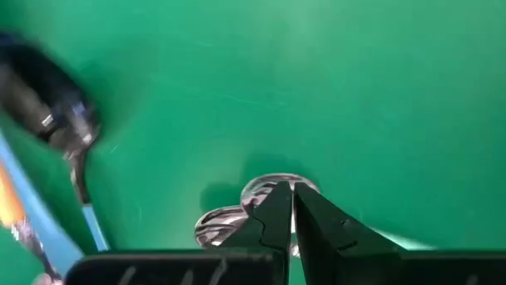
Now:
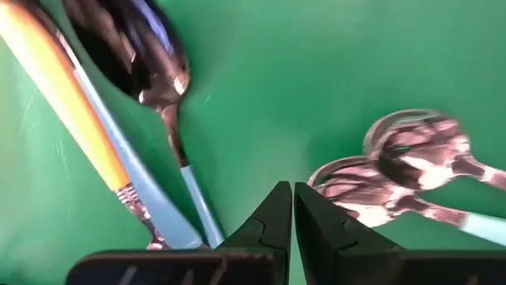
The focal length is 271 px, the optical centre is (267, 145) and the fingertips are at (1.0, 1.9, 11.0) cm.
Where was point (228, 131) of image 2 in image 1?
[130, 176]
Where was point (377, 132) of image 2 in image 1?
[254, 186]
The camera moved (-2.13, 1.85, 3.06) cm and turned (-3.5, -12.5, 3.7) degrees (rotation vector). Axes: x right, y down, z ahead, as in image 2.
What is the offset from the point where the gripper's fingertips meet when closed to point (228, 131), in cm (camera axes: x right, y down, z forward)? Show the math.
Same point in image 1: (130, 176)
Lens distortion: small
Corrected for the turn = (130, 176) rotated by (3.5, 12.5, -3.7) degrees = (200, 164)
Shift in y = 164 - 131 = 33 px
Pixels from centre = 164 - 145 = 19 px
Depth = (focal length · move down - pixels from centre · move ahead) / shift = (271 · 1.85 - 19 · 3.06) / 33 = (501.35 - 58.14) / 33 = 443.21 / 33 = 13.4 cm
Right of the camera = (x - centre x) · depth / focal length = (228 - 267) · 13.4 / 271 = -1.9 cm
Down from the camera = (y - centre y) · depth / focal length = (131 - 145) · 13.4 / 271 = -0.7 cm
Offset = (right, down, depth) - fingertips = (-1.9, -0.7, 13.4) - (1.0, 1.9, 11.0) = (-2.9, -2.6, 2.4) cm
Between the fingers? no
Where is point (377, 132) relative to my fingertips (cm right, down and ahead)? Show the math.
Same point in image 1: (254, 186)
Lens distortion: small
Corrected for the turn = (254, 186) rotated by (3.5, 12.5, -3.7) degrees = (316, 168)
Shift in x = 316 - 377 = -61 px
Pixels from centre = 316 - 267 = 49 px
Depth = (focal length · move right - pixels from centre · move ahead) / shift = (271 · (-2.13) - 49 · 3.06) / (-61) = (-577.23 - 149.94) / (-61) = -727.17 / (-61) = 11.9 cm
Right of the camera = (x - centre x) · depth / focal length = (377 - 267) · 11.9 / 271 = 4.8 cm
Down from the camera = (y - centre y) · depth / focal length = (132 - 145) · 11.9 / 271 = -0.6 cm
Offset = (right, down, depth) - fingertips = (4.8, -0.6, 11.9) - (1.0, 1.9, 11.0) = (3.8, -2.5, 0.9) cm
Between the fingers? no
